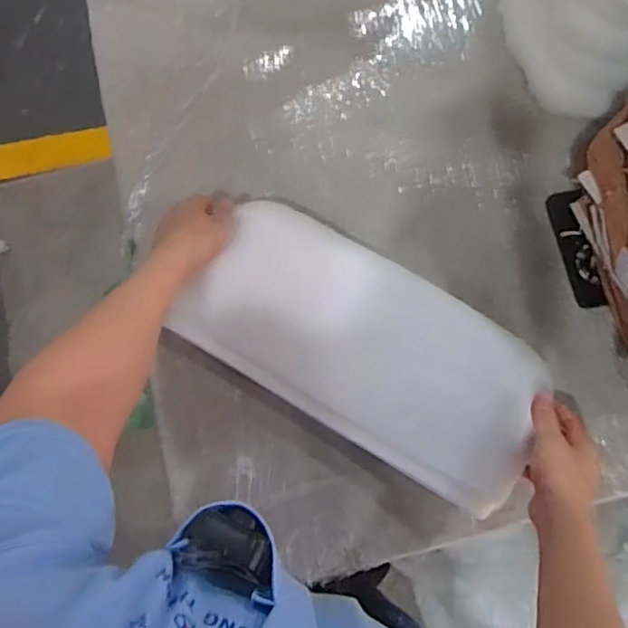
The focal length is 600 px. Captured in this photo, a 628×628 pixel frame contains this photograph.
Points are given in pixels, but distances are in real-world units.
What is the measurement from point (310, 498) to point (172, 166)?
19.08 inches

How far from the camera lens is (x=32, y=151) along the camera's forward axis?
69.84 inches

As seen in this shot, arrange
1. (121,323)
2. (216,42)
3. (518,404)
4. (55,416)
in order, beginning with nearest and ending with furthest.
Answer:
(55,416) → (121,323) → (518,404) → (216,42)

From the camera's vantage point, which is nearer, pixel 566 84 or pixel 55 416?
pixel 55 416

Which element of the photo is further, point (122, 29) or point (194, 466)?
point (122, 29)

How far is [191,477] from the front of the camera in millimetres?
724

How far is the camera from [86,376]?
46.9 centimetres

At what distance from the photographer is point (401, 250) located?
0.814 m

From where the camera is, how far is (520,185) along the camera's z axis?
849mm

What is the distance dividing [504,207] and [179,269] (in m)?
0.474

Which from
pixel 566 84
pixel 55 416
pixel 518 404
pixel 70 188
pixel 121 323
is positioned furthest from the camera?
pixel 70 188

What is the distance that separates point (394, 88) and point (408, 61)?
0.051 m

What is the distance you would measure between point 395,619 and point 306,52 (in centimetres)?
79.9

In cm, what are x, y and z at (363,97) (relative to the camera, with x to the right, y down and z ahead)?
(7.3, -32.2, 88.5)

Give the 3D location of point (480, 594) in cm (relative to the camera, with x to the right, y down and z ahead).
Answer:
(29.3, 49.6, 105.1)

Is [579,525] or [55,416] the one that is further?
[579,525]

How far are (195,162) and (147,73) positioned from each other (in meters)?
0.155

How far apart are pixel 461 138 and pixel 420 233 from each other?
6.43 inches

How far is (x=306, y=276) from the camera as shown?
74.8cm

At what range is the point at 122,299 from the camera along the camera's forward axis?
0.532m

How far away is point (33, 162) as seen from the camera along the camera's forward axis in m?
1.759

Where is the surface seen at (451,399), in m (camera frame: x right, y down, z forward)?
(0.162, 0.100, 0.699)

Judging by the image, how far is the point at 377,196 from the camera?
2.763ft
